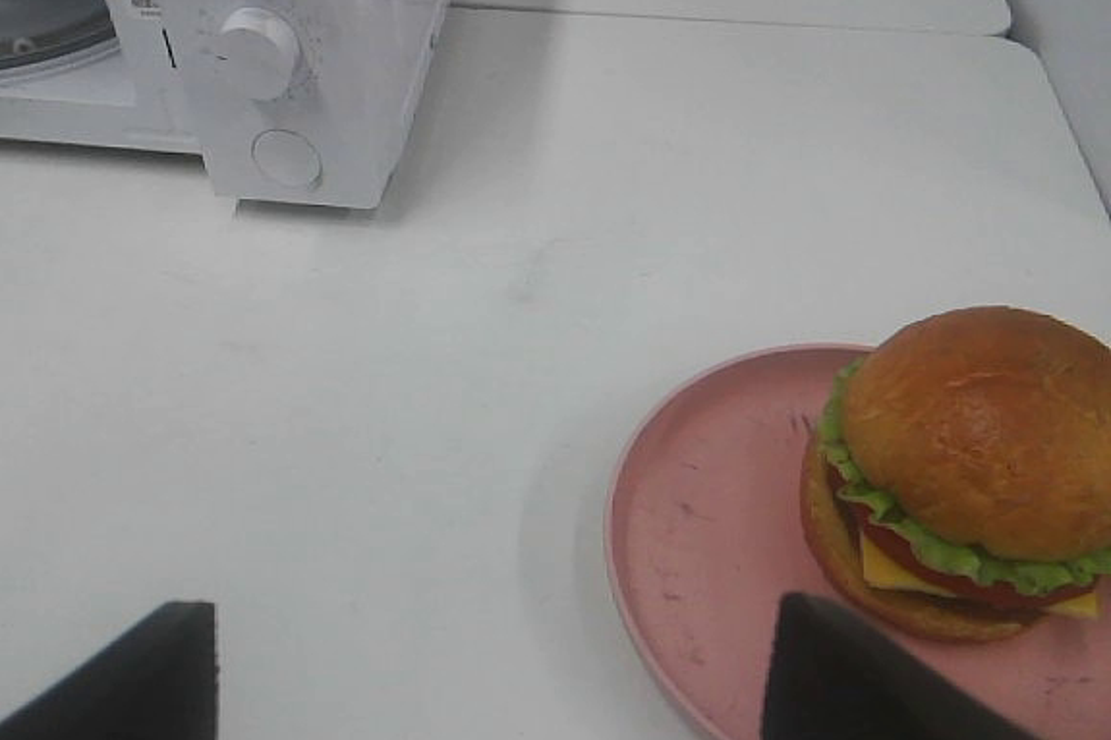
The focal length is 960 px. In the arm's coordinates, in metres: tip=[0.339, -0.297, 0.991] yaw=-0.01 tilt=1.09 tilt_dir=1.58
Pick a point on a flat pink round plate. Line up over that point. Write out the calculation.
Flat pink round plate: pixel (706, 551)
Spot straight below the gripper: below the image
Gap right in the image: about 0.089 m
Gap up in the image: about 0.166 m
Image right, in the arm's axes = (cos(yaw), sin(yaw)) = (cos(-0.01), sin(-0.01)) = (1.000, -0.010)
Image up, in the arm's axes = (-sin(yaw), cos(yaw)) = (0.010, 1.000)
Move = gap right * image right + gap up * image up = 0.089 * (1.000, -0.010) + 0.166 * (0.010, 1.000) = (0.091, 0.165) m
Target = tip + move = (0.339, -0.297) + (0.091, 0.165) = (0.430, -0.132) m
Distance to move = sqrt(0.091^2 + 0.165^2) = 0.188 m
Lined up before the move (within 0.02 m)? 0.188 >= 0.02, so no
